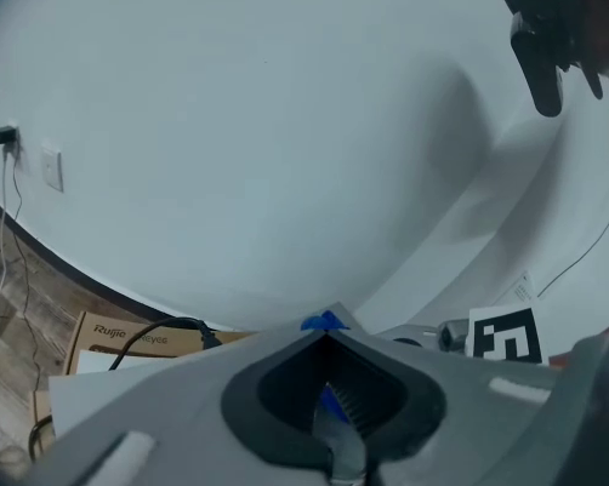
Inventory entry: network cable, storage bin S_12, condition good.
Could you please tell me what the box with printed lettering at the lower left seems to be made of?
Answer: It seems to be made of brown cardboard.
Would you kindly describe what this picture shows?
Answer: A wide-angle view from a gripper shows its dark jaws over a grey surface holding something with blue parts, with a pale wall behind, a cardboard box and cables at the lower left, and a black-and-white square marker at the right.
distance camera the point at (391, 324)
(in meters) Round it. Number only.
Answer: 0.35
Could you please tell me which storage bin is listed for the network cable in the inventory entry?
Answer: The network cable is listed in storage bin S_12.
Of the point at (283, 229) and the point at (226, 154), which has the smaller depth?
Answer: point at (226, 154)
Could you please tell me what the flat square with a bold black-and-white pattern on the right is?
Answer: It looks like a printed fiducial marker, similar to an ArUco or AprilTag.
distance from camera to the white wall at (238, 109)? (in meters) Round it. Number only.
Answer: 0.21
How far is the point at (216, 296) located from the white wall at (238, 109)? (in meters) Round it. Number only.
Answer: 0.38
